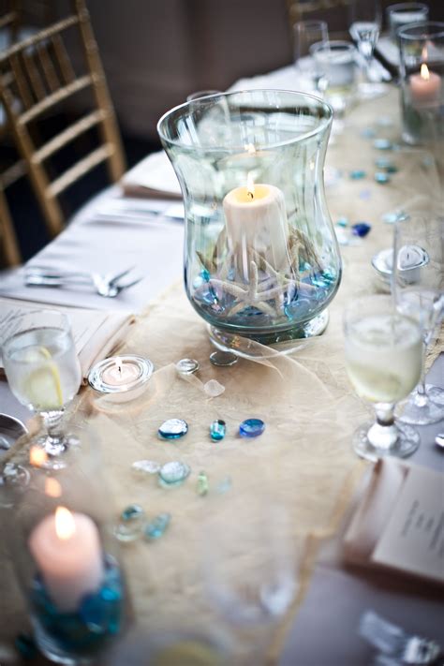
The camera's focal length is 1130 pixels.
How wide must the gripper open to fit around the small white candle @ (x=257, y=225)?
a) 13 cm
b) 6 cm
b
check: width of the drinking glass @ (x=383, y=372) < 16 cm?
a) No
b) Yes
b
What's the actual width across the white pillar candle @ (x=67, y=556)?
a) 11 cm
b) 6 cm
c) 3 cm
b
